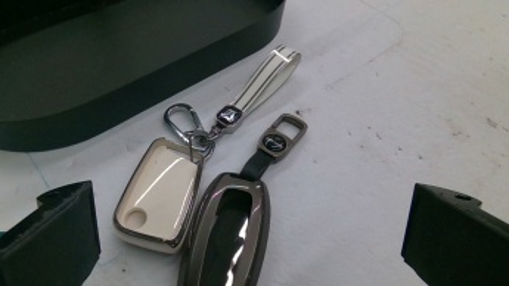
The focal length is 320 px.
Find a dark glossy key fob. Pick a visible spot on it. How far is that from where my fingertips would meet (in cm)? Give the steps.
Where the fingertips would meet: pixel (245, 198), depth ≈ 11.4 cm
Dark glossy key fob: pixel (223, 252), depth ≈ 16.3 cm
Ahead = object depth − fingertip depth = 16.3 − 11.4 = 4.9 cm
Right of the fingertips ≈ -0.7 cm
Down from the fingertips ≈ 3.1 cm
Distance = √(ahead² + right² + down²) = √(4.9² + (-0.7)² + 3.1²) = 5.8 cm
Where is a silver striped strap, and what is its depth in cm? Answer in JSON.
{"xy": [278, 67], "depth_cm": 23.6}
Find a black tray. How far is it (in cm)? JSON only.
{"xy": [42, 70], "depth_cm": 24.9}
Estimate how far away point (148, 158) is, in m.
0.193
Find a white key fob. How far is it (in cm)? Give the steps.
Pixel: (157, 202)
Edges: (129, 184), (191, 205)
Size in the image = √((191 − 129)² + (205 − 184)²) = 65 px
Actual size ≈ 3.8 cm
Distance = focal length × actual size ÷ size in the image = 320 × 3.8 ÷ 65 = 18.7 cm
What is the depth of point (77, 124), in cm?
20.3
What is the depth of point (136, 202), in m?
0.175
